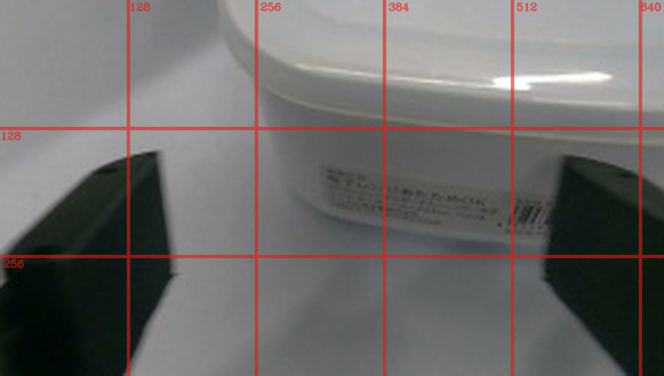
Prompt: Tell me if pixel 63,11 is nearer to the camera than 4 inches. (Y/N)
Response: N

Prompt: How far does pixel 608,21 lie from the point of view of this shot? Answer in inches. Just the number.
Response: 4.0

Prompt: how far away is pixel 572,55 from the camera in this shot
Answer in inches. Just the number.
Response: 3.9

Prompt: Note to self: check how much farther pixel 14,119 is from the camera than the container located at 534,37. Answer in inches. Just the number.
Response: 3.1

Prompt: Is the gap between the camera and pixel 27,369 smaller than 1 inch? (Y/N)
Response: N

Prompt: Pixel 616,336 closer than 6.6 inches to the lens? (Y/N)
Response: Y

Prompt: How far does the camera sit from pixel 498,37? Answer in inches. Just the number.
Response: 4.0

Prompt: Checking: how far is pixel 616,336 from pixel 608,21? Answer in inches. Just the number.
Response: 2.2

